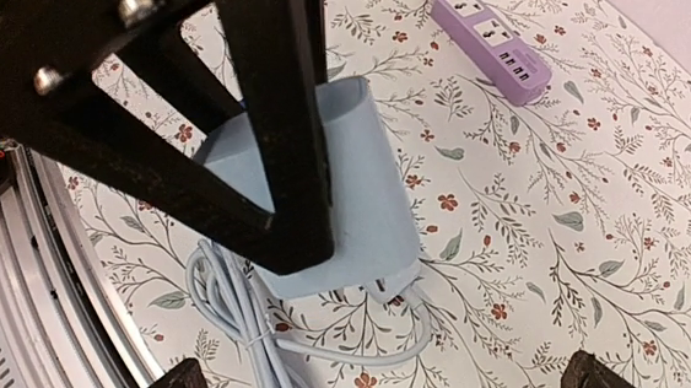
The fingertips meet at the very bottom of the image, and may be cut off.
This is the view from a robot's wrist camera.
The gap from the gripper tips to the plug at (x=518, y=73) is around 371mm.
